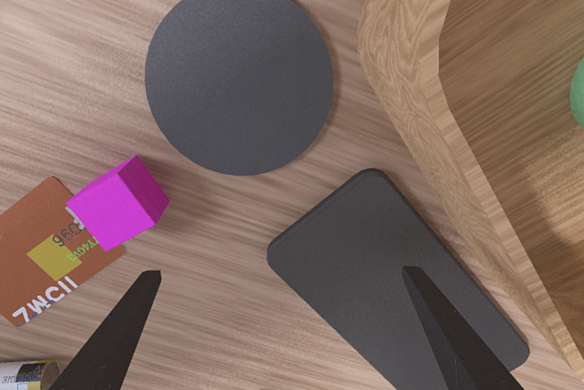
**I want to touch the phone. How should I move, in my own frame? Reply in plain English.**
To get to the phone: 1.9 inches to the right, 2.1 inches down and 2.7 inches forward.

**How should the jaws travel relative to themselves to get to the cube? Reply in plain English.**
2.8 inches to the left, 0.2 inches up and 1.9 inches forward in the gripper frame.

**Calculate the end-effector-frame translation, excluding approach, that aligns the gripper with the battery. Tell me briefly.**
Move 6.2 inches to the left and 4.2 inches down.

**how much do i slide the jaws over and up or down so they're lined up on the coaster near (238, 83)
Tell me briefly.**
0.7 inches to the left and 2.1 inches up.

